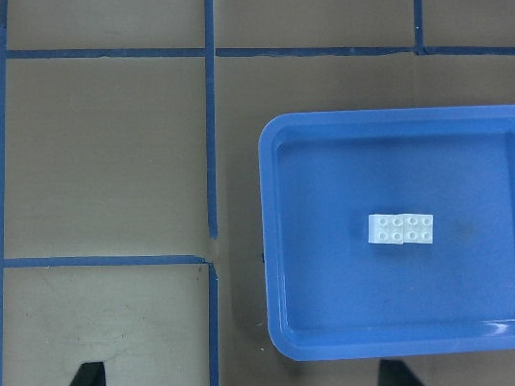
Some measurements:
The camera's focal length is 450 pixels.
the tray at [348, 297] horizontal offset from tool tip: right: 5.7 in
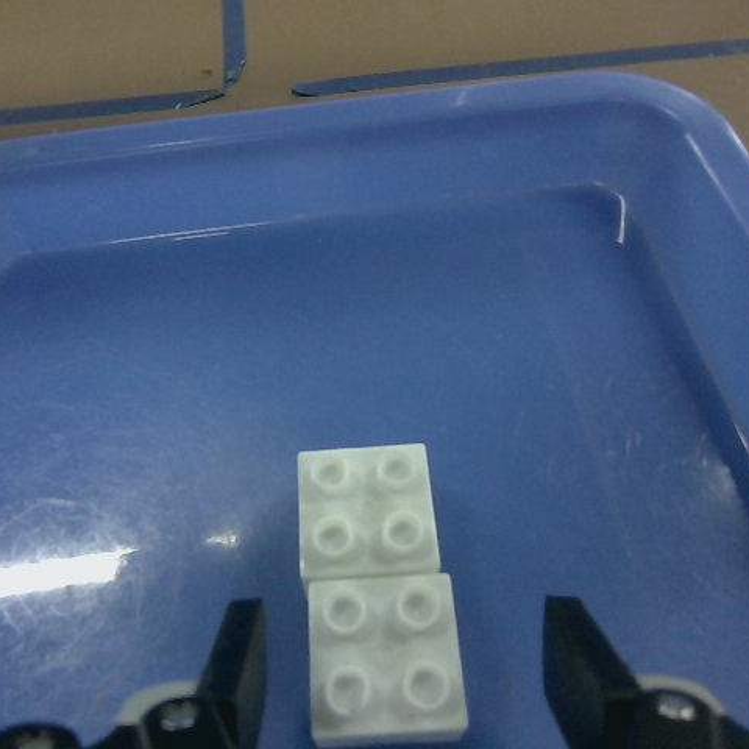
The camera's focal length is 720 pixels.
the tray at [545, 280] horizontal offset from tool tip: right: 2.0 in
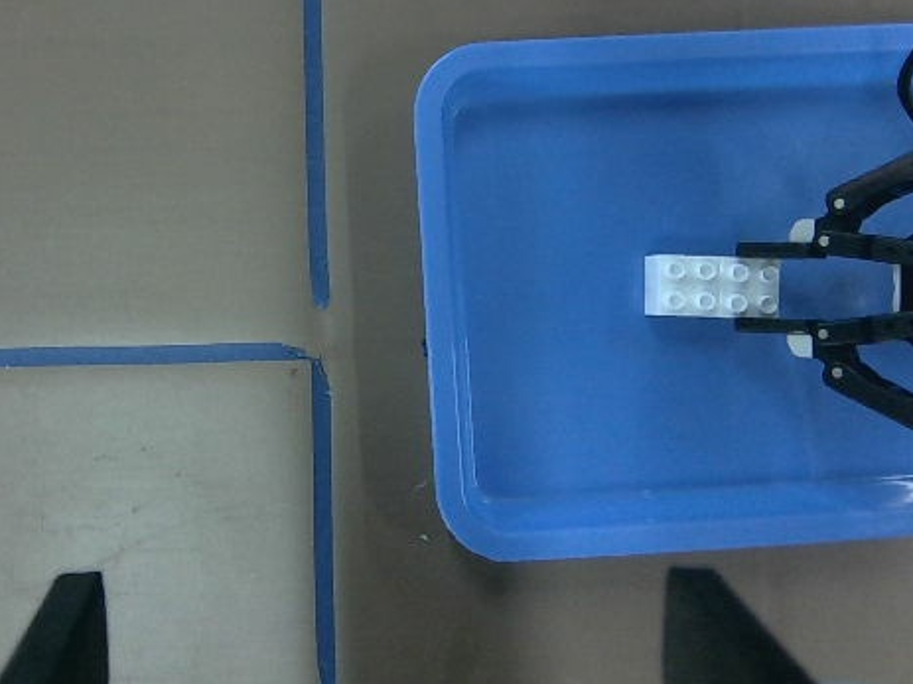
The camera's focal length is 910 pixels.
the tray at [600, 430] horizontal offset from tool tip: right: 5.5 in
